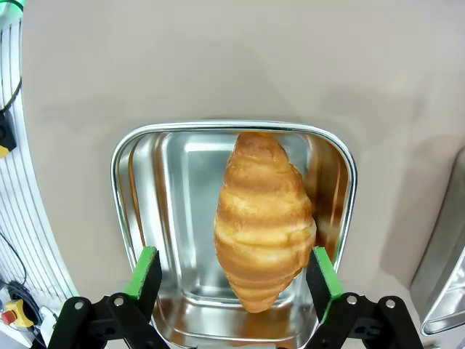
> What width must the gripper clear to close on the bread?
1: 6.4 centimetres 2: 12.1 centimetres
1: 6.4 centimetres
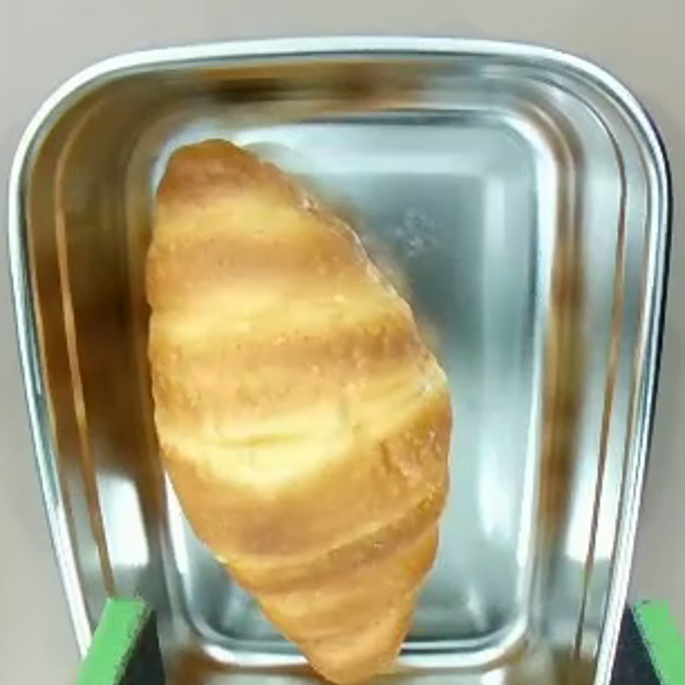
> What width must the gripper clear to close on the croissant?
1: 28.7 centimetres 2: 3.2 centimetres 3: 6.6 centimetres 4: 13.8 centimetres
3: 6.6 centimetres
